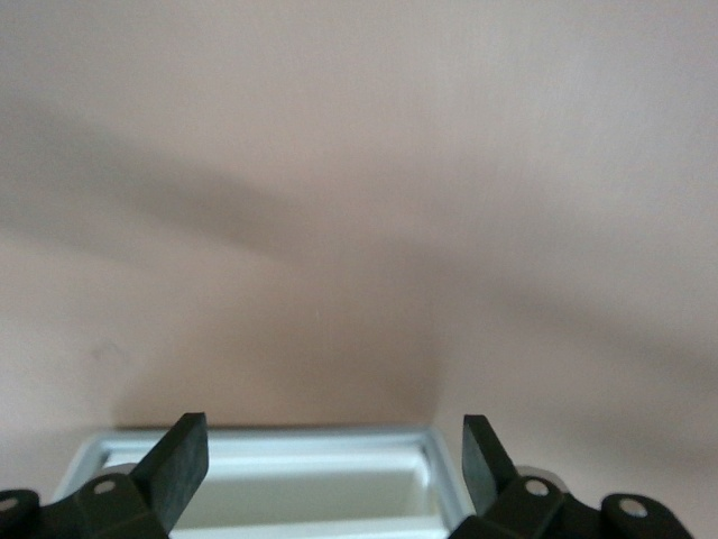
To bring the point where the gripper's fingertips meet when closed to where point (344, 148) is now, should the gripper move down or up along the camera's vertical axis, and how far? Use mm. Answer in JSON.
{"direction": "up", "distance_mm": 139}

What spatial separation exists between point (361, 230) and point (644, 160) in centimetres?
19.9

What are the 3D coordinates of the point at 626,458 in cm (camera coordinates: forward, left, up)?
(45.2, -27.7, -19.4)

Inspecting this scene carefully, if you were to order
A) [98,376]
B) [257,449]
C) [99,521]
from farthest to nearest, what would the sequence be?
[257,449]
[98,376]
[99,521]

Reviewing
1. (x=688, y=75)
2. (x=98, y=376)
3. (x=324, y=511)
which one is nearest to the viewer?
(x=688, y=75)

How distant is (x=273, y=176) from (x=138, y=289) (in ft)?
0.402

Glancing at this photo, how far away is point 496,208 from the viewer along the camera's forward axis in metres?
0.298

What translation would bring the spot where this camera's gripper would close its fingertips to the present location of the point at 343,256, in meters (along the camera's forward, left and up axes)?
(0.137, 0.003, 0.074)

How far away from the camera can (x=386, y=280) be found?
1.031 feet

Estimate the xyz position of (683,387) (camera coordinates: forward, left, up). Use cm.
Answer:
(41.0, -30.5, -10.8)

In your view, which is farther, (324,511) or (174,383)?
(324,511)

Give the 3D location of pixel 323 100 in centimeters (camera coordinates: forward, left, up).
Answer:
(25.2, 2.3, 10.1)

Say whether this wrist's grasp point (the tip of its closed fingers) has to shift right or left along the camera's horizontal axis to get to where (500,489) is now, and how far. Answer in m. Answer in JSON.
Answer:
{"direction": "right", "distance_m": 0.047}

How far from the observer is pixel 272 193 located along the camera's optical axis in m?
0.275

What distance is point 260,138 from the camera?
0.846ft

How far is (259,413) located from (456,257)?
205 millimetres

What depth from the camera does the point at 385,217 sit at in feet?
0.955

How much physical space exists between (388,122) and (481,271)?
12.8 centimetres

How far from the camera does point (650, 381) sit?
40.0 cm

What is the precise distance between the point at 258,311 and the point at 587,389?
0.302 metres

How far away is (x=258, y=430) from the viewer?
0.367m

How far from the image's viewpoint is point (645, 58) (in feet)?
0.860

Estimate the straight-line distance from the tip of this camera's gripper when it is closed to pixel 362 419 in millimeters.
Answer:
224

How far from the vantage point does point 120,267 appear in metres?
0.286

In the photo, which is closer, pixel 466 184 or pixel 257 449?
pixel 466 184

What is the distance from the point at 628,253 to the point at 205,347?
1.073ft

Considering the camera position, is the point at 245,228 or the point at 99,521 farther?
the point at 245,228
